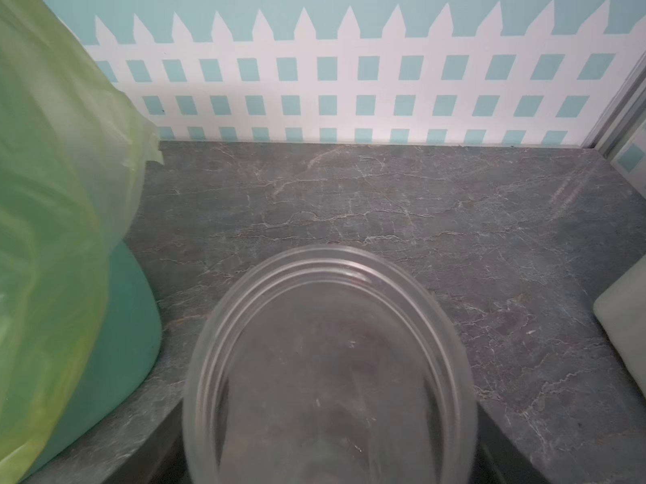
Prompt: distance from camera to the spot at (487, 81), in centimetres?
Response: Looks like 38.9 centimetres.

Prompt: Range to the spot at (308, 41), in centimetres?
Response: 37.8 centimetres from the camera.

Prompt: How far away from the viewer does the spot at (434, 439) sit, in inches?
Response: Approximately 2.6 inches.

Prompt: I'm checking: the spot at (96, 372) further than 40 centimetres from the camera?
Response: nope

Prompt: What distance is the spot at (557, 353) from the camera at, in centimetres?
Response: Somewhere near 22.2 centimetres.

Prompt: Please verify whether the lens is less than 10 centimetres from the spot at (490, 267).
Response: nope

